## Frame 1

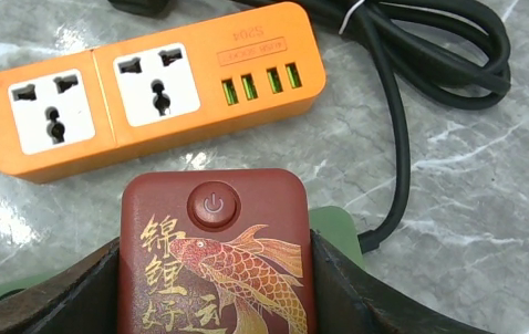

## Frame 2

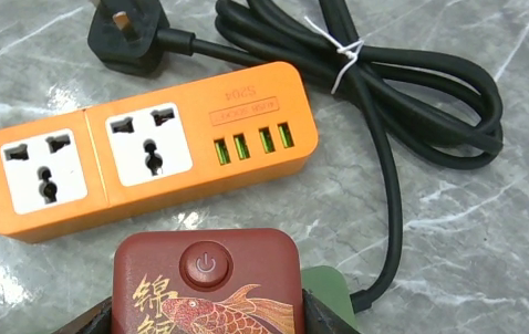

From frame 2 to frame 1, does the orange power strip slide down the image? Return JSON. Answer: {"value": "no"}
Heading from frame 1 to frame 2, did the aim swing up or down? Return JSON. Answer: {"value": "up"}
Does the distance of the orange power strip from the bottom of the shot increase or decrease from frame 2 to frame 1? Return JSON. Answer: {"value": "increase"}
